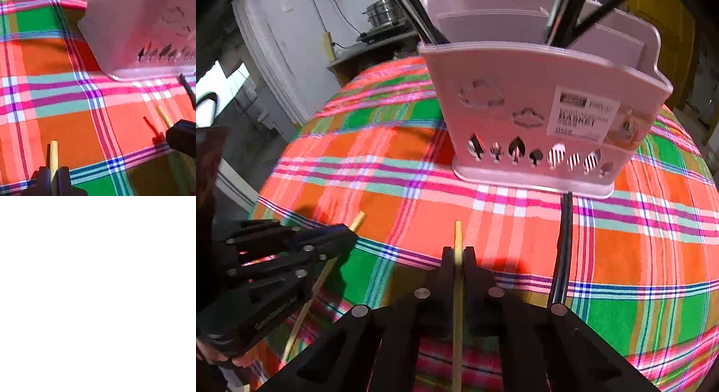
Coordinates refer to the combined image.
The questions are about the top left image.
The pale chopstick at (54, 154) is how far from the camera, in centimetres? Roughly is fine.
12 cm.

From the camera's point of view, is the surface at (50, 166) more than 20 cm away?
No.

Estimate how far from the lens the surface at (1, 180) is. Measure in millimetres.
106 mm.

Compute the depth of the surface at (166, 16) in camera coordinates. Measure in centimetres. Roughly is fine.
14 cm.

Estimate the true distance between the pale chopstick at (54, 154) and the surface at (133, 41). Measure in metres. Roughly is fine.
0.11 m.

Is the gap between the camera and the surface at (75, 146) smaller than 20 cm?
Yes.

